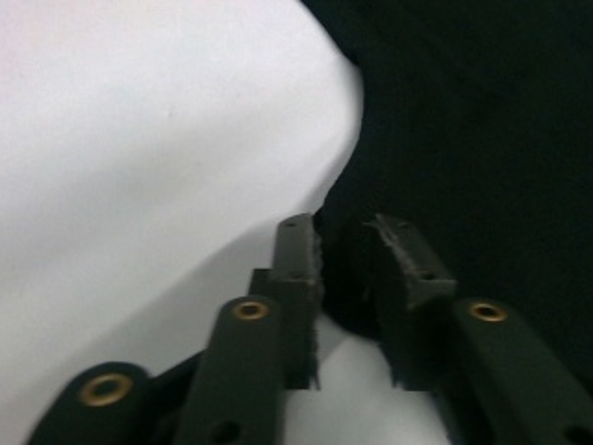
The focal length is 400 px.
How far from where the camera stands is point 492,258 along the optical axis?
0.402 ft

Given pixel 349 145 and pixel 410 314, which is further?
pixel 349 145

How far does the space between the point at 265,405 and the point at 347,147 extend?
0.101m

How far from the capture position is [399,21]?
0.538ft

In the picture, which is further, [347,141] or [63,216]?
[347,141]

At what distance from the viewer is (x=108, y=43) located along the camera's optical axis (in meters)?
0.137

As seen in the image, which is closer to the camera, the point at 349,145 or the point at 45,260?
the point at 45,260

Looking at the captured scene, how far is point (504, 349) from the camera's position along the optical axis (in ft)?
0.197

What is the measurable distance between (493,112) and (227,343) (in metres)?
0.140

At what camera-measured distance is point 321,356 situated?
105 millimetres

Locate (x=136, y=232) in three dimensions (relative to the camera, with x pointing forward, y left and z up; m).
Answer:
(0.110, 0.043, -0.003)

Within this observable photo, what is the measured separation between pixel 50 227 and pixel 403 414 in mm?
104

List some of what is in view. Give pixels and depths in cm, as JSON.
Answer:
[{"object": "white cover", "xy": [100, 139], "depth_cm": 12.1}]

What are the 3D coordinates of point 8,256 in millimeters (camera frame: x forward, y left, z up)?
(102, 72, -9)

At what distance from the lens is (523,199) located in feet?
0.445

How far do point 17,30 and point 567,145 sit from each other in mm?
200

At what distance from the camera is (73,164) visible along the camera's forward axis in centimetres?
11.6

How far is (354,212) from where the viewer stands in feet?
0.342
